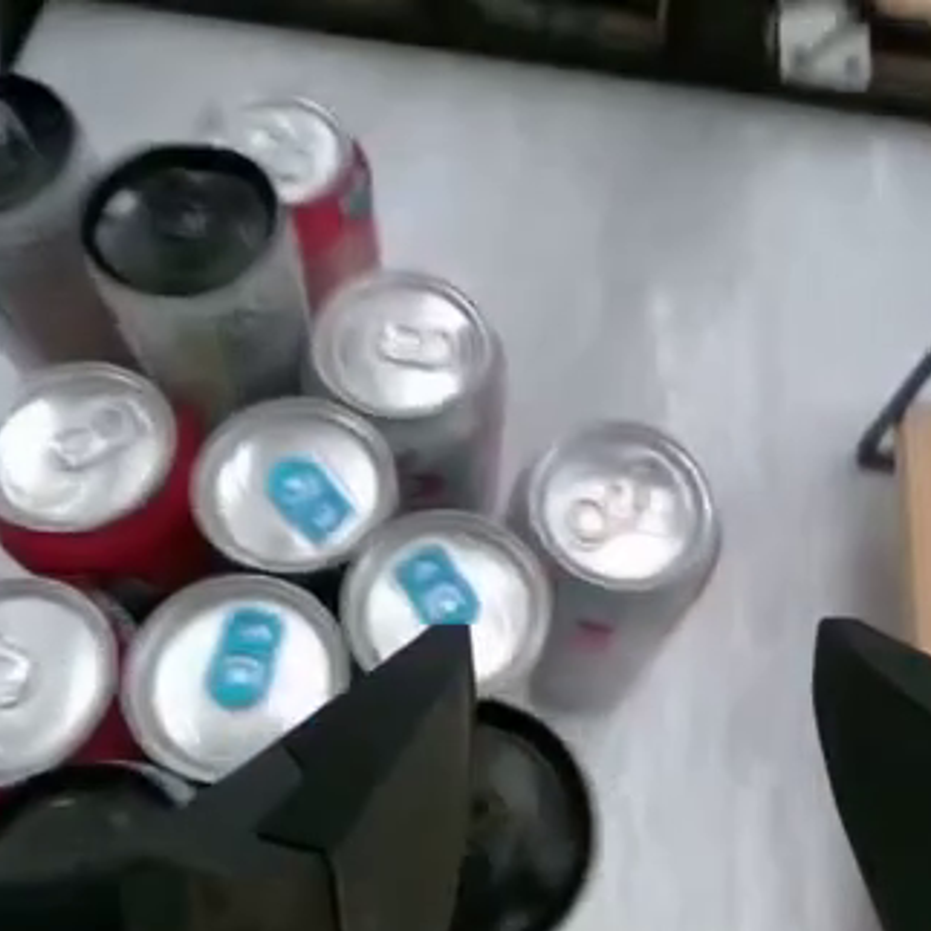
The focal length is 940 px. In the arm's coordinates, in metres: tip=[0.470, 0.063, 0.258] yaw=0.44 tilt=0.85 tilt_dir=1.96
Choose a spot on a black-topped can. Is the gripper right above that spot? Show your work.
Black-topped can: pixel (501, 825)
Where the gripper would land: (572, 840)
Gap right in the picture ≈ -0.015 m
Gap up in the picture ≈ 0.003 m
Picture right, in the arm's axes = (cos(yaw), sin(yaw)) = (cos(0.44), sin(0.44)) = (0.905, 0.426)
Picture up, in the arm's axes = (-sin(yaw), cos(yaw)) = (-0.426, 0.905)
Move = gap right · picture right + gap up · picture up = -0.015 · (0.905, 0.426) + 0.003 · (-0.426, 0.905) = (-0.015, -0.004) m
Target = tip + move = (0.470, 0.063) + (-0.015, -0.004) = (0.455, 0.059) m
Distance to move = √((-0.015)² + (-0.004)²) = 0.016 m
Lined up (within 0.02 m)? 0.016 < 0.02, so yes
